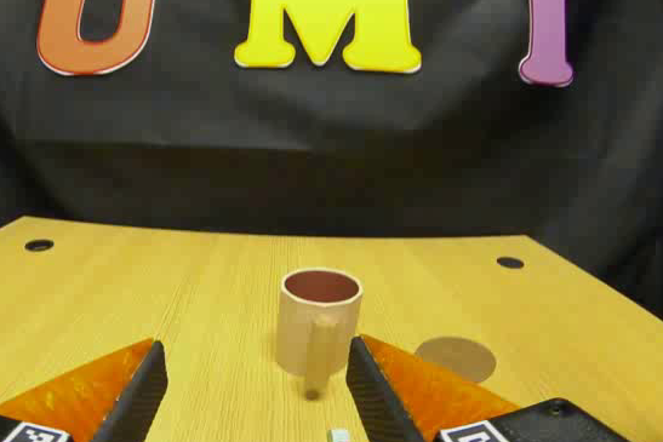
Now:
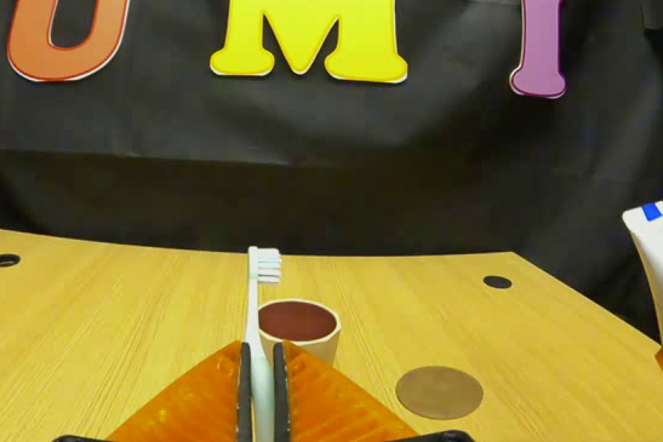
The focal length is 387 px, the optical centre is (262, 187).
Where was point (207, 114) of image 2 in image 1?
[233, 104]
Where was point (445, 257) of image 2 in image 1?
[460, 239]
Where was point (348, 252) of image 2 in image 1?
[368, 235]
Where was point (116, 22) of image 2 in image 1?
[143, 18]
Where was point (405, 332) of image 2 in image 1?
[423, 306]
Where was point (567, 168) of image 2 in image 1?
[577, 155]
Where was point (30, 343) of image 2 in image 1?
[68, 318]
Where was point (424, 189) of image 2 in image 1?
[440, 174]
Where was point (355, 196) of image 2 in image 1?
[374, 181]
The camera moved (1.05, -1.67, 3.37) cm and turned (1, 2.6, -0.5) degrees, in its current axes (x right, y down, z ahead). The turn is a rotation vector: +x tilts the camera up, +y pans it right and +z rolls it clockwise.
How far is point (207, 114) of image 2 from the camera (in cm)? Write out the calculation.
Same point in image 1: (233, 104)
Lens distortion: too large to triangulate
Depth by eye ≈ 63.1 cm
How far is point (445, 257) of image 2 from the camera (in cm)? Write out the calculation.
Same point in image 1: (460, 239)
Lens distortion: too large to triangulate
Depth by eye ≈ 64.7 cm
